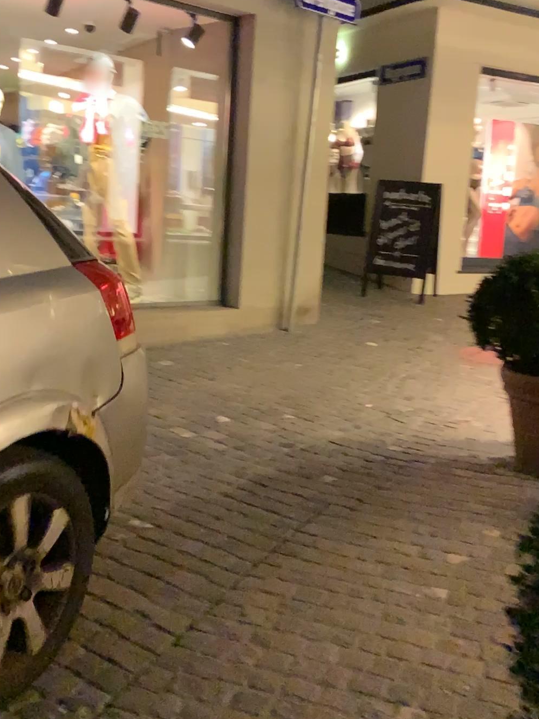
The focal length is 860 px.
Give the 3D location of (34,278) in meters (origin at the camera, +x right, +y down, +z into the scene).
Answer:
(-0.57, -0.20, 2.07)

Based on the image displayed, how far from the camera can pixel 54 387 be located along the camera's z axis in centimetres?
209

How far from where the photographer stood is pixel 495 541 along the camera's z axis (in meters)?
3.15

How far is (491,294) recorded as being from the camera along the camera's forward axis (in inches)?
148

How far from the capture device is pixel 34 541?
6.96 ft

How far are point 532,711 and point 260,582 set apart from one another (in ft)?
6.29

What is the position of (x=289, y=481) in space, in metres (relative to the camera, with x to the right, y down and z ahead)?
(0.09, 0.53, 3.75)

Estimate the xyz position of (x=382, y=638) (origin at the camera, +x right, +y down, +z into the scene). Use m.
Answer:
(0.32, 0.80, 2.45)

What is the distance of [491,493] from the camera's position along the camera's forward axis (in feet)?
11.9

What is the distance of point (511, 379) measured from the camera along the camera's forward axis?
377 cm

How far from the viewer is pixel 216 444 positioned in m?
4.21

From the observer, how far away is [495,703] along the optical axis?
7.03 ft

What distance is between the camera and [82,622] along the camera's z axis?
246 cm

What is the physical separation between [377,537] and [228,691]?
113 centimetres
